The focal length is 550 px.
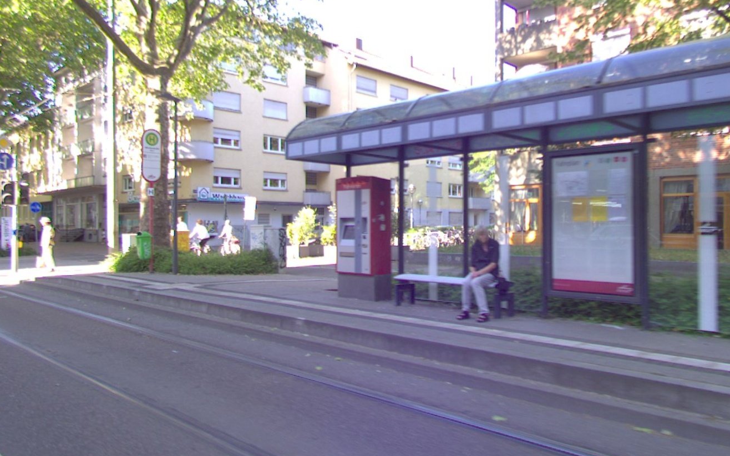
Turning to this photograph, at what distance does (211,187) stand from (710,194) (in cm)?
3718

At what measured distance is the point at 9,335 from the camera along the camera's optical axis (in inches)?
339

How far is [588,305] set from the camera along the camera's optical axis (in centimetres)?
729

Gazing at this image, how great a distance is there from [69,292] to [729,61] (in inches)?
524

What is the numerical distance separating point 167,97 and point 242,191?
27.3 meters

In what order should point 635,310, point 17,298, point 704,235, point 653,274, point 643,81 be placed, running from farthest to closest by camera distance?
point 17,298 → point 635,310 → point 653,274 → point 704,235 → point 643,81

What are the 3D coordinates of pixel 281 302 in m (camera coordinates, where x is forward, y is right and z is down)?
(9.25, -1.34, 1.17)

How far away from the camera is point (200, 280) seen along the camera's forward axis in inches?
561

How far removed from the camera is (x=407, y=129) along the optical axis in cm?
708

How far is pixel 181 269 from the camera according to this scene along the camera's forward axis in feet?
50.4

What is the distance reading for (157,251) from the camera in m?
16.8

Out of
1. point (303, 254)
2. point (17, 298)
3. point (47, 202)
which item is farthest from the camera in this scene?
point (47, 202)

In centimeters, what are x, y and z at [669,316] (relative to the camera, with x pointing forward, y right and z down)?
(648, 373, 105)

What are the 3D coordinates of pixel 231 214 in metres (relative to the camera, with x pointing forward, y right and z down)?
(40.95, -9.54, -0.95)

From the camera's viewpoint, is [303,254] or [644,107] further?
[303,254]

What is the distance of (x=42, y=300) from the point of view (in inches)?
512

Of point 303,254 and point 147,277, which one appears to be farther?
point 303,254

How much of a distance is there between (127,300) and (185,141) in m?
30.4

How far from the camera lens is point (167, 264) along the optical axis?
629 inches

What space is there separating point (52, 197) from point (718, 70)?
60308mm

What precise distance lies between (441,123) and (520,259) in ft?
36.0

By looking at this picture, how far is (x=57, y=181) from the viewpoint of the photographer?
192 ft

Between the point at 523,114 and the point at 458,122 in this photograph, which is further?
the point at 458,122
